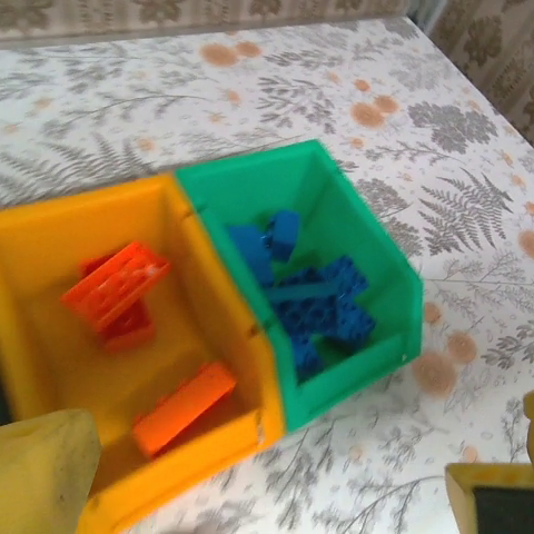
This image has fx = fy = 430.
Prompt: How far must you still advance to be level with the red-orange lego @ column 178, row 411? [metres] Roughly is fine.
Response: 0.12 metres

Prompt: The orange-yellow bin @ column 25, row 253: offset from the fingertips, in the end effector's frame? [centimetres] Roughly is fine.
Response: 17 centimetres left; 3 centimetres down; 17 centimetres forward

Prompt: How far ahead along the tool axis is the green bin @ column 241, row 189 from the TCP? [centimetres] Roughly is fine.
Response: 25 centimetres

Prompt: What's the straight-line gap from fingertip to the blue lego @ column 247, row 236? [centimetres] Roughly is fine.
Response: 25 centimetres

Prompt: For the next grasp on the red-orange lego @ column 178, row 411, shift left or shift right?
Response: left

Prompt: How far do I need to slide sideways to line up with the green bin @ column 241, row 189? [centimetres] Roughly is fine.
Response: 5 centimetres left

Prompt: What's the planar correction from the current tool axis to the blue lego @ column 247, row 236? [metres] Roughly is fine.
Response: 0.05 metres left; 0.05 metres down

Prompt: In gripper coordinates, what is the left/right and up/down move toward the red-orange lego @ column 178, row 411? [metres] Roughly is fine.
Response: 0.08 metres left; 0.11 metres down

